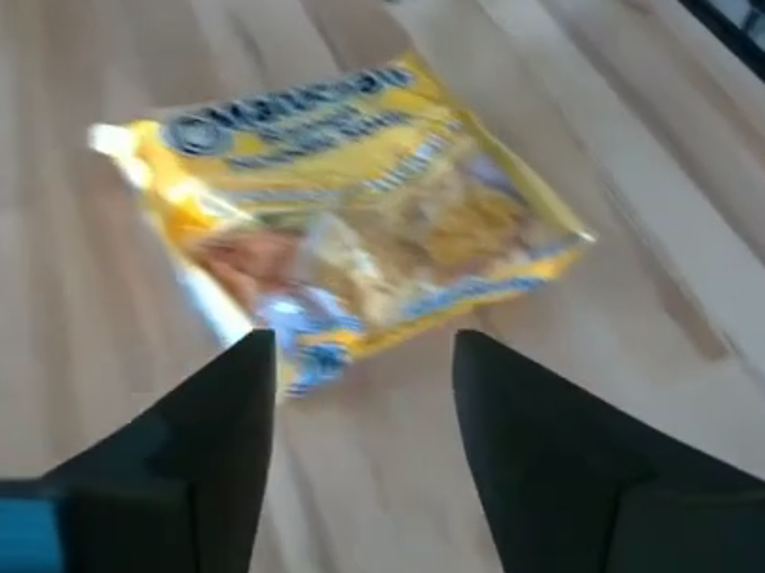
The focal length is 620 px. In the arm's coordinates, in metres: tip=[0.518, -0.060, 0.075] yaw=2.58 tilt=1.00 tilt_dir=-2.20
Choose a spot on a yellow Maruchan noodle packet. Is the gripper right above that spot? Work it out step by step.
Yellow Maruchan noodle packet: pixel (354, 219)
Where the gripper would land: (324, 493)
Gap right in the image ≈ 0.005 m
Gap up in the image ≈ 0.069 m
Image right, in the arm's axes = (cos(yaw), sin(yaw)) = (cos(2.58), sin(2.58)) = (-0.846, 0.533)
Image up, in the arm's axes = (-sin(yaw), cos(yaw)) = (-0.533, -0.846)
Move = gap right × image right + gap up × image up = 0.005 × (-0.846, 0.533) + 0.069 × (-0.533, -0.846) = (-0.041, -0.056) m
Goal = tip + move = (0.518, -0.060) + (-0.041, -0.056) = (0.477, -0.116) m
Length of the move = √((-0.041)² + (-0.056)²) = 0.069 m
Lined up (within 0.02 m)? 0.069 ≥ 0.02, so no
